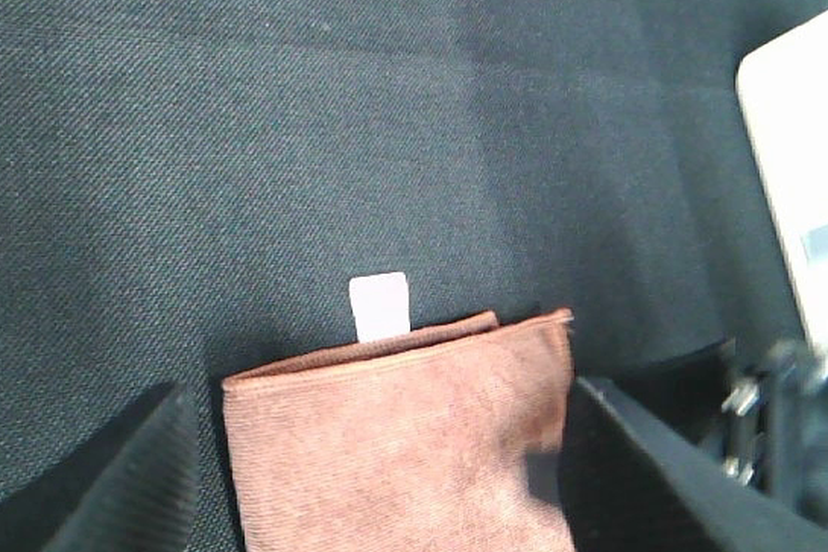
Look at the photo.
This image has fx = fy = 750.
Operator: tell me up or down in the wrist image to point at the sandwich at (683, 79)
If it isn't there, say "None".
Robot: None
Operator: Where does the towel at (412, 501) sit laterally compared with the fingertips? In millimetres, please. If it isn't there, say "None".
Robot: Measured sideways from the fingers, the position of the towel at (412, 501) is 16 millimeters to the right.
